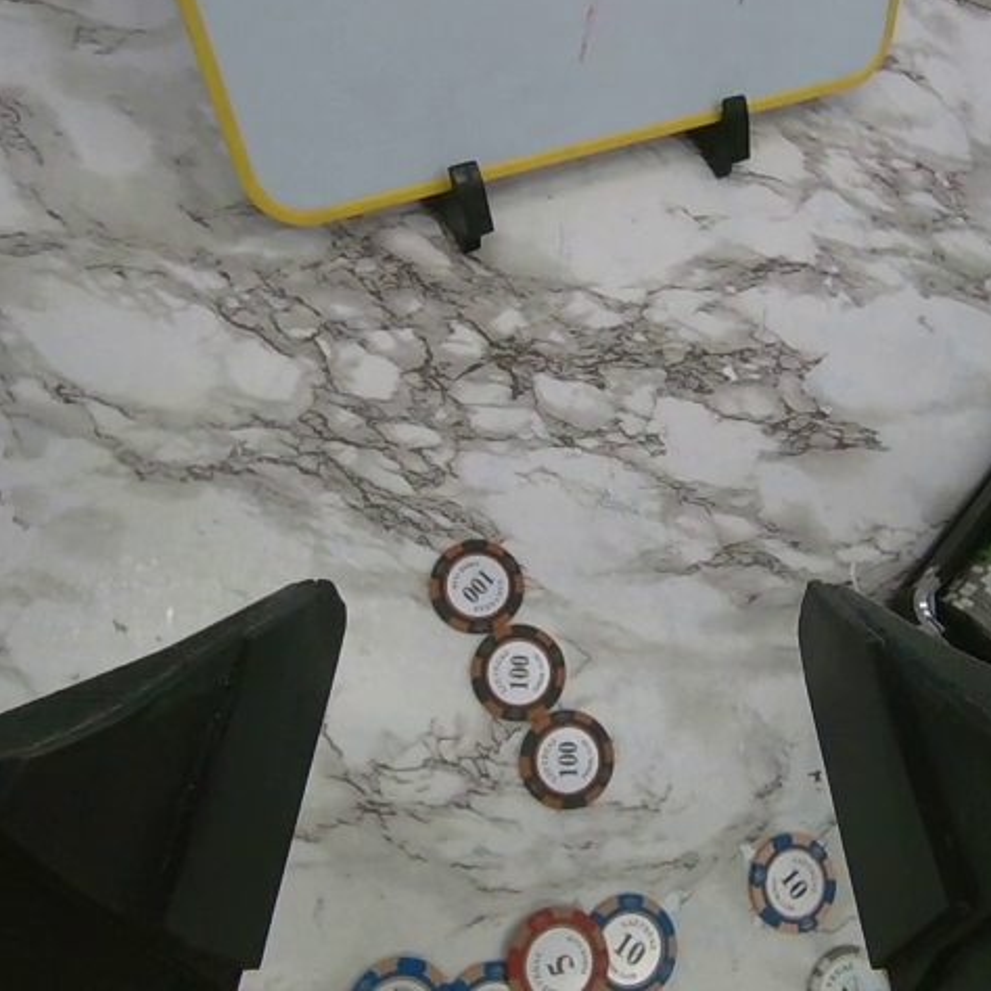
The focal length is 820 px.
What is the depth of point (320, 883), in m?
0.304
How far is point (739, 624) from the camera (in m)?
0.377
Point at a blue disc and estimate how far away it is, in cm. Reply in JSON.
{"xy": [636, 927], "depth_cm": 32.9}
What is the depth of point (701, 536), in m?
0.383
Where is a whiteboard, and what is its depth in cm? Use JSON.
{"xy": [354, 93], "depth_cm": 32.6}
